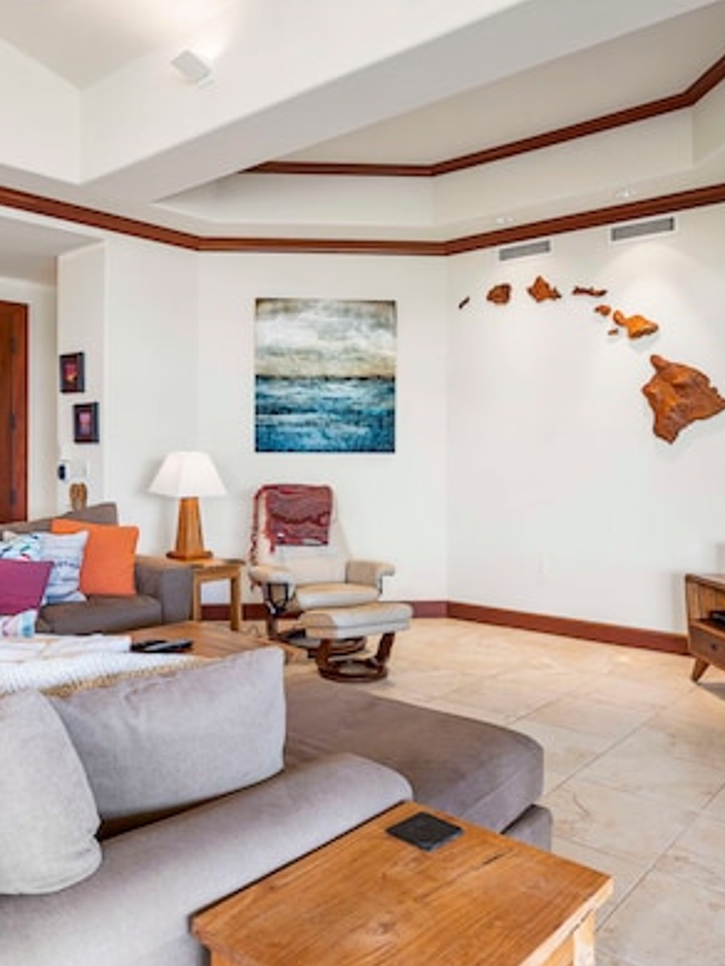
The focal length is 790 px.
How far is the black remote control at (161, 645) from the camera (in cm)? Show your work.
Opposite edges: (130, 645), (193, 645)
Real size across the line of sight ≈ 20.8 cm
Size in the image = 193 - 130 = 63 px
Distance from the camera = focal length · real size / size in the image = 790 · 20.8 / 63 = 260.8 cm
